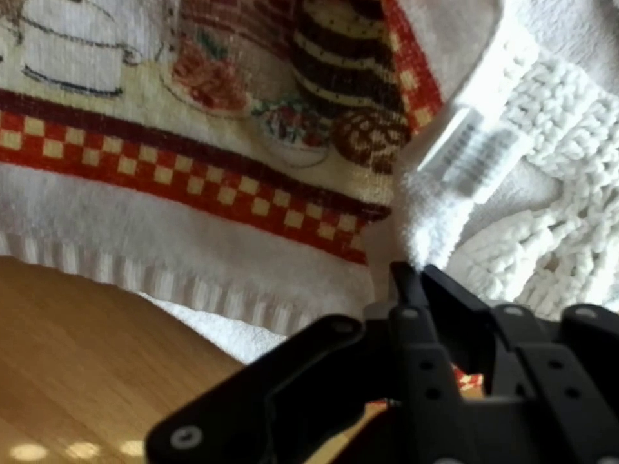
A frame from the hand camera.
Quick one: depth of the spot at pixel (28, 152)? roughly 20.0 centimeters
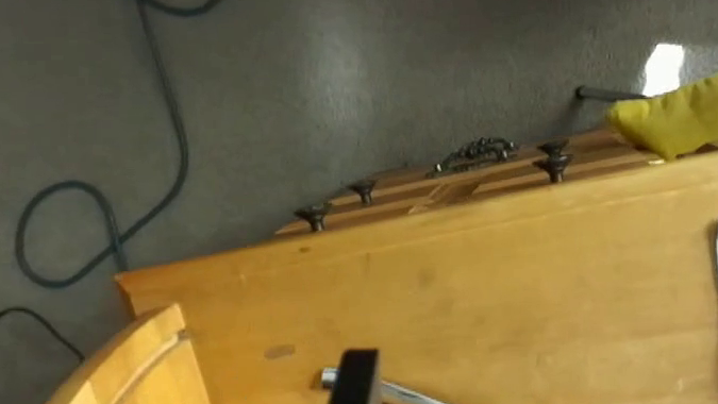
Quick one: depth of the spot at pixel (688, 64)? roughly 117.2 centimeters
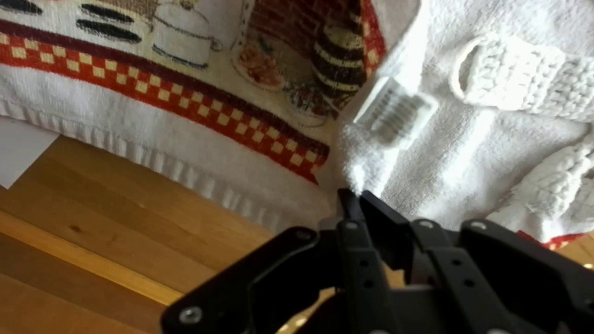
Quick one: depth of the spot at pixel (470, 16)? roughly 22.1 centimeters
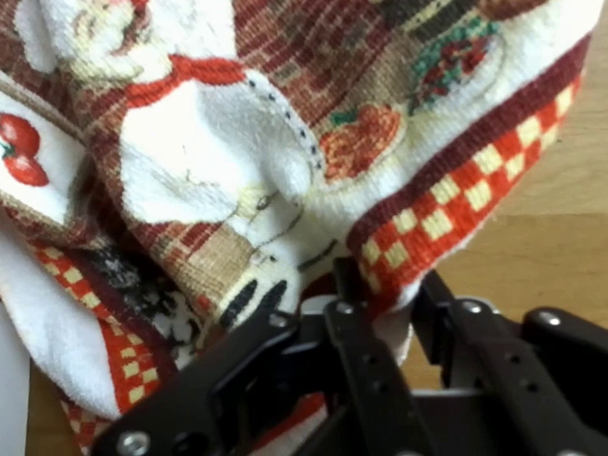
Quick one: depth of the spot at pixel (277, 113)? roughly 16.1 centimeters
